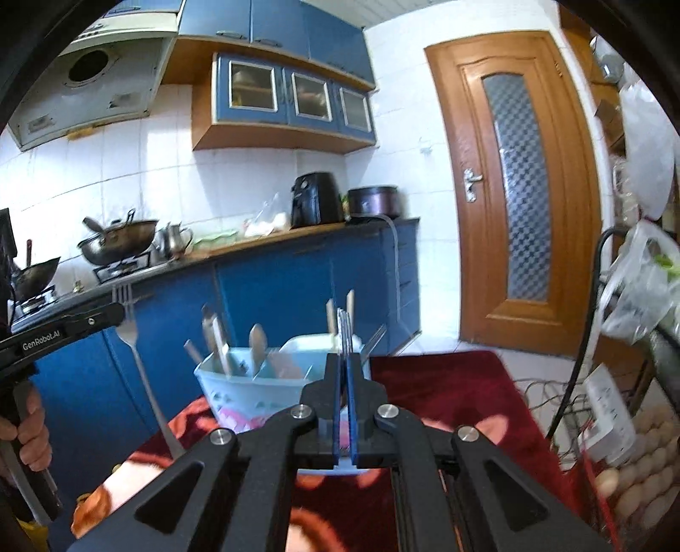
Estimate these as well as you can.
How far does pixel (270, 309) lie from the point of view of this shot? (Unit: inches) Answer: 35 in.
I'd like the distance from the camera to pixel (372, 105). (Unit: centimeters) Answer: Roughly 144 cm.
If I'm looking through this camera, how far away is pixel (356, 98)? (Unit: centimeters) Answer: Approximately 133 cm.
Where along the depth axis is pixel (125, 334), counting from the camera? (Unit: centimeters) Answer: About 17 cm from the camera.
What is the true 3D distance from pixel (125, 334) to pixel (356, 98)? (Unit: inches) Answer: approx 70 in
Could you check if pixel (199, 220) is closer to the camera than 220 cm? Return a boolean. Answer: True
